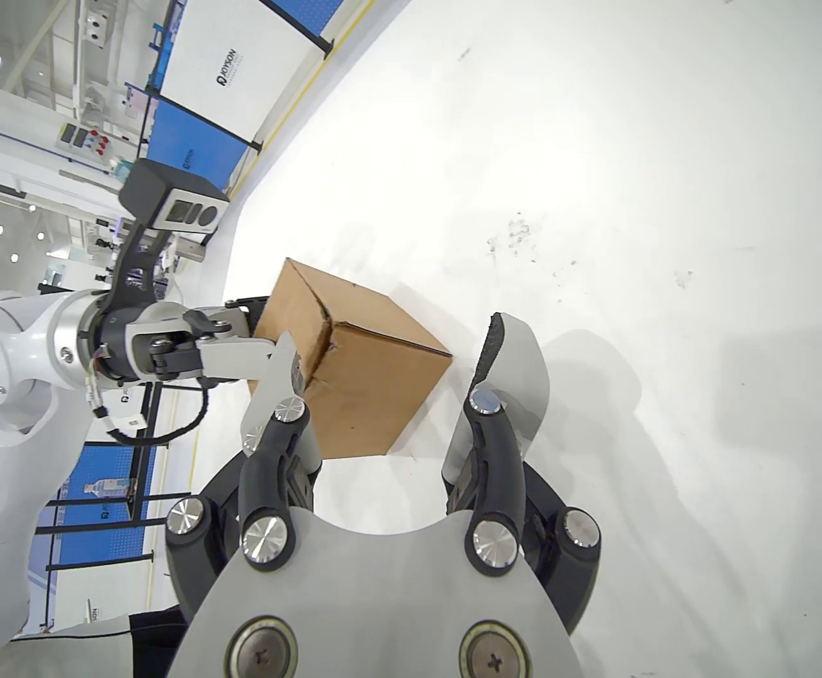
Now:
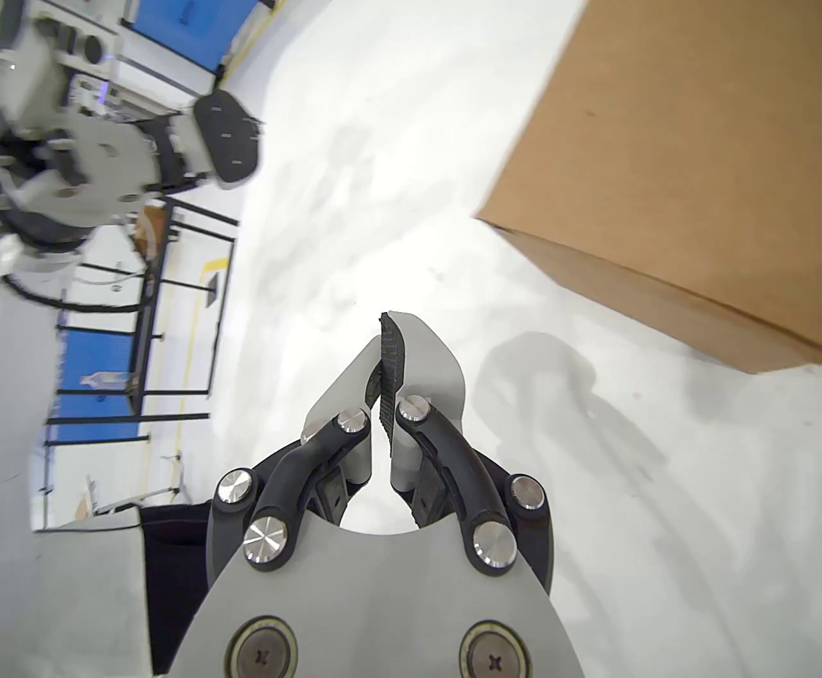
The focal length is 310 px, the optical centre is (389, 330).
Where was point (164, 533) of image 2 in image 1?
[153, 638]
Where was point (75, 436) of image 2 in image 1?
[77, 556]
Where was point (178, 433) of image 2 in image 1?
hidden
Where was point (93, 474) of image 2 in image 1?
[94, 598]
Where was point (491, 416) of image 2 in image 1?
hidden
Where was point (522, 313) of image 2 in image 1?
hidden
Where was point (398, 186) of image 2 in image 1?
hidden
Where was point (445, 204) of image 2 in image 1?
hidden
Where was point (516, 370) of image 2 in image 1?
hidden
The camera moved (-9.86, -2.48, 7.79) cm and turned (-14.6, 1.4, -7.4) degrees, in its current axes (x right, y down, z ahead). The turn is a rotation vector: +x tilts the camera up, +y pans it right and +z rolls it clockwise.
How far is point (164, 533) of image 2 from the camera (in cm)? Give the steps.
Match in image 1: (153, 638)
Lens distortion: too large to triangulate
Depth ≈ 65.0 cm
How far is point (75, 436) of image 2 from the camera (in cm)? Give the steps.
Match in image 1: (77, 556)
Lens distortion: too large to triangulate
Depth ≈ 276.5 cm
